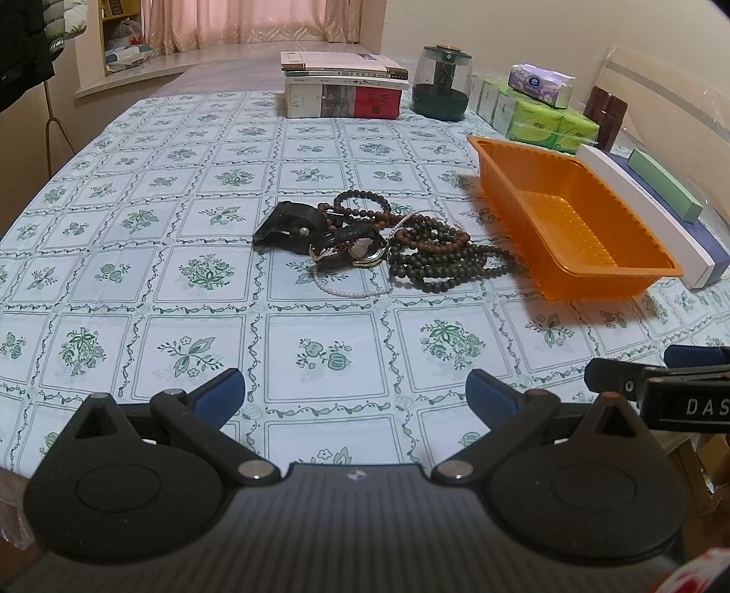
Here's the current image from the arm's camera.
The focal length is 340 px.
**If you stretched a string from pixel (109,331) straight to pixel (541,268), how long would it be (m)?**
0.381 meters

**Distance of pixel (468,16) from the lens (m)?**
1.056 meters

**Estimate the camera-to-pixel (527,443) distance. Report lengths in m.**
0.070 meters

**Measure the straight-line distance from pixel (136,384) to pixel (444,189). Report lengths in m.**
0.398 meters

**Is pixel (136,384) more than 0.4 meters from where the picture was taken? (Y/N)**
N

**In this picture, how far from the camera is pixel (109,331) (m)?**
0.219 meters

